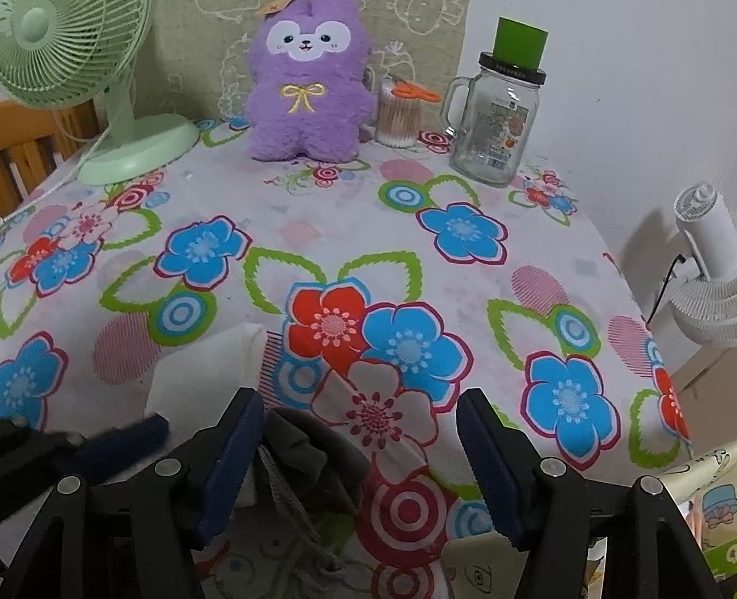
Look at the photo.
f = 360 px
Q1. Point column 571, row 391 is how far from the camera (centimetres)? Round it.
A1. Approx. 21 centimetres

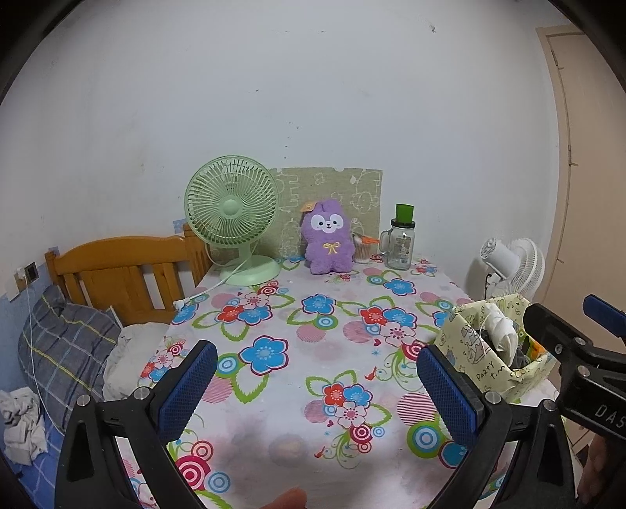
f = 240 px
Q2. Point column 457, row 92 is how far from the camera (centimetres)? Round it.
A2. Approx. 57 centimetres

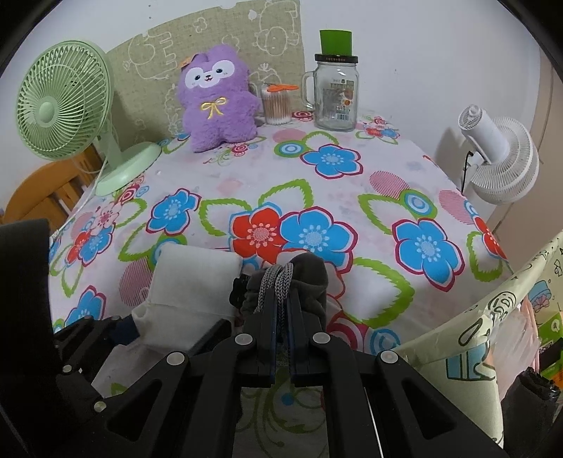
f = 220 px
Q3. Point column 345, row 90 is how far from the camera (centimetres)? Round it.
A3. Approx. 27 centimetres

